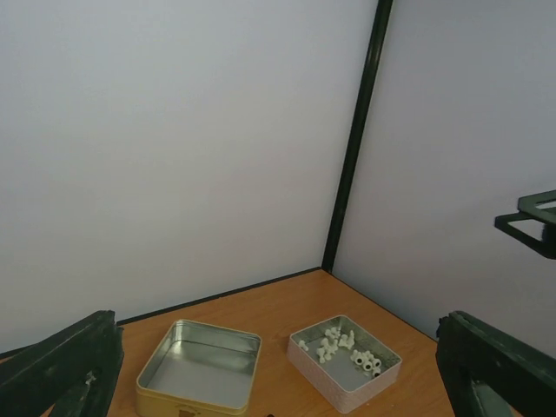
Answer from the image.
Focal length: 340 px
Prompt: Need to know if point (155, 101) is further from the camera than point (214, 185).
Response: Nope.

Prompt: Guess how far point (453, 36) is from the lens. Answer in millimetres.
Response: About 807 millimetres.

Prompt: What's the camera's distance to point (153, 330)? Answer in millimetres.
Response: About 727 millimetres.

Prompt: Of point (226, 108) and point (76, 403), which sits deeper in the scene?
Response: Point (226, 108).

Prompt: Give me the depth of point (361, 138). Answer in millimetres.
Response: About 1045 millimetres.

